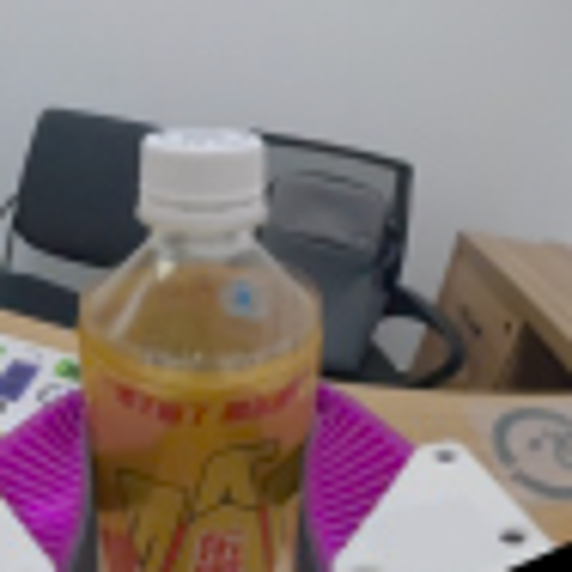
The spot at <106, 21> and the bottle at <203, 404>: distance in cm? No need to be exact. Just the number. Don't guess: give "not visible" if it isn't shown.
151

